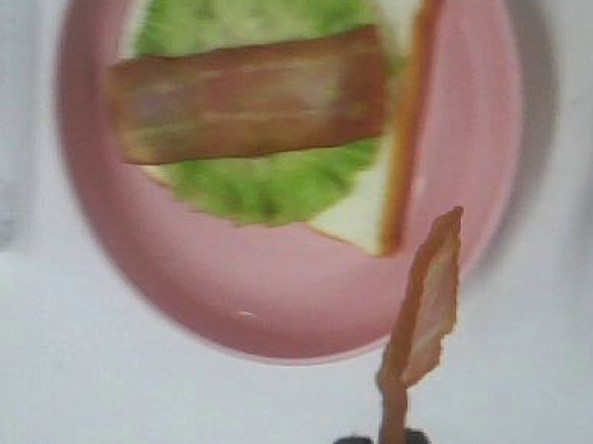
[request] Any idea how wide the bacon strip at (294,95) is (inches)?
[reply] 1.7 inches.
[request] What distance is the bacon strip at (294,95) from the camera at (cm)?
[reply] 30.3 centimeters.
